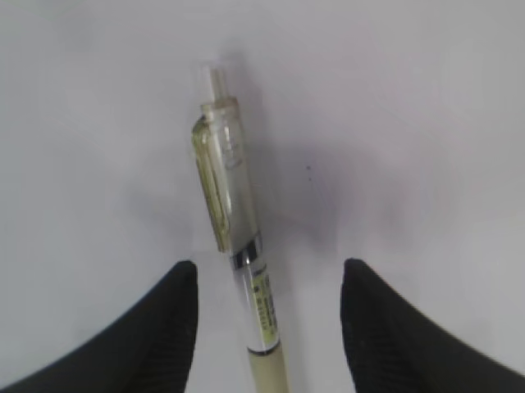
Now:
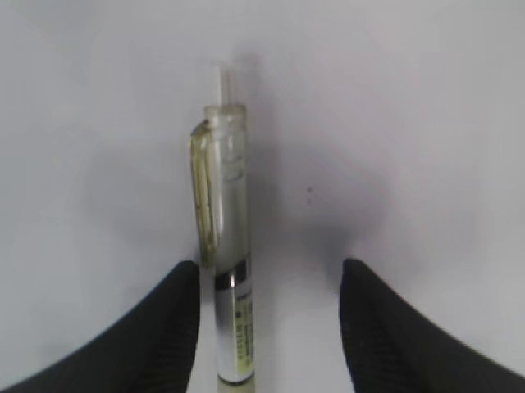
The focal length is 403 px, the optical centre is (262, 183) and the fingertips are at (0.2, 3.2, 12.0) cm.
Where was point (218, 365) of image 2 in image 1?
[245, 337]
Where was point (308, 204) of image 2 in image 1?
[310, 181]
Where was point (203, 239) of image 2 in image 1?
[216, 225]
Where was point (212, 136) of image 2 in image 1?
[210, 129]
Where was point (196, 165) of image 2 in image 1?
[201, 161]
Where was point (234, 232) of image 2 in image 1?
[241, 216]
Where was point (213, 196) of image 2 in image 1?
[220, 186]
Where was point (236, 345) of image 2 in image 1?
[259, 316]
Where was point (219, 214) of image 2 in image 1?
[226, 201]
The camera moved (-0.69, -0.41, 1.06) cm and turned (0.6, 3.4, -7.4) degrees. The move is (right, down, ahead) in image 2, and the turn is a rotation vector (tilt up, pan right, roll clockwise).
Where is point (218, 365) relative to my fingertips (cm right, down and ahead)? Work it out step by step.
Same point in image 1: (245, 337)
Lens distortion: small
Without the rotation = (245, 337) rotated by (-0.6, -3.4, 7.4) degrees = (201, 338)
Shift in y = 338 - 365 = -27 px
Pixels from centre = 338 - 183 = 155 px
Depth = (focal length × move down - pixels from centre × move ahead) / shift = (403 × (-0.41) - 155 × 1.06) / (-27) = (-165.23 - 164.3) / (-27) = -329.53 / (-27) = 12.2 cm
Right of the camera = (x - centre x) × depth / focal length = (218 - 262) × 12.2 / 403 = -1.3 cm
Down from the camera = (y - centre y) × depth / focal length = (365 - 183) × 12.2 / 403 = 5.5 cm
From the fingertips = (right, down, depth) - fingertips = (-1.3, 5.5, 12.2) - (0.2, 3.2, 12.0) = (-1.5, 2.3, 0.2) cm
Between the fingers? no
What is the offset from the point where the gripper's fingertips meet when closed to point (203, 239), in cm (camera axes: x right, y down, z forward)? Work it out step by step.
Same point in image 1: (216, 225)
Lens distortion: small
Without the rotation = (216, 225) rotated by (-0.6, -3.4, 7.4) degrees = (186, 222)
Shift in x = 186 - 203 = -17 px
Pixels from centre = 186 - 262 = -76 px
Depth = (focal length × move right - pixels from centre × move ahead) / shift = (403 × (-0.69) - (-76) × 1.06) / (-17) = (-278.07 - (-80.56)) / (-17) = -197.51 / (-17) = 11.6 cm
Right of the camera = (x - centre x) × depth / focal length = (203 - 262) × 11.6 / 403 = -1.7 cm
Down from the camera = (y - centre y) × depth / focal length = (239 - 183) × 11.6 / 403 = 1.6 cm
From the fingertips = (right, down, depth) - fingertips = (-1.7, 1.6, 11.6) - (0.2, 3.2, 12.0) = (-1.9, -1.6, -0.4) cm
Between the fingers? maybe
